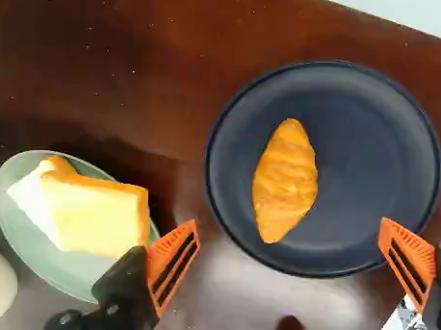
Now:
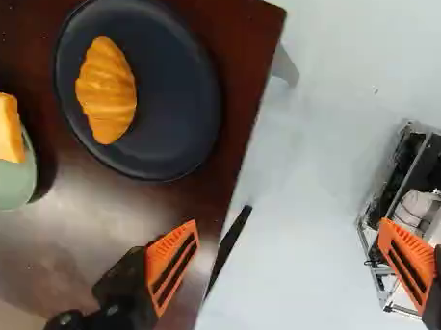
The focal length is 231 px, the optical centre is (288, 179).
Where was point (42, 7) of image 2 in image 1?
[191, 77]
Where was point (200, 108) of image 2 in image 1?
[406, 198]
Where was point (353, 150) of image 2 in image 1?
hidden
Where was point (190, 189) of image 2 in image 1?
[361, 280]
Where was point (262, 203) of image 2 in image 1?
hidden
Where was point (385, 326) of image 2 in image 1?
out of view
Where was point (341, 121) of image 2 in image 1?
hidden
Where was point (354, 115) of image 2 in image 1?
hidden
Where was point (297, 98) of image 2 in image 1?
hidden
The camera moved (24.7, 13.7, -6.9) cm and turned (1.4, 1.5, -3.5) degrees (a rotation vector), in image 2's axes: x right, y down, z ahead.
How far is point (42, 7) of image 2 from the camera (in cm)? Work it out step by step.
Same point in image 1: (191, 77)
Lens distortion: too large to triangulate
Estimated depth: about 30.8 cm
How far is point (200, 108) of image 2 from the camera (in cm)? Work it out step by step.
Same point in image 1: (406, 198)
Lens distortion: small
Without the rotation = (406, 198) rotated by (-1.4, -1.5, 3.5) degrees = (397, 210)
Parallax in x = 397 - 200 = 197 px
Pixels from centre = 397 - 288 = 109 px
Depth = (focal length * move right - pixels from centre * move ahead) / parallax = (231 * 24.7 - 109 * (-6.9)) / 197 = (5705.7 - (-752.1)) / 197 = 6457.8 / 197 = 32.8 cm
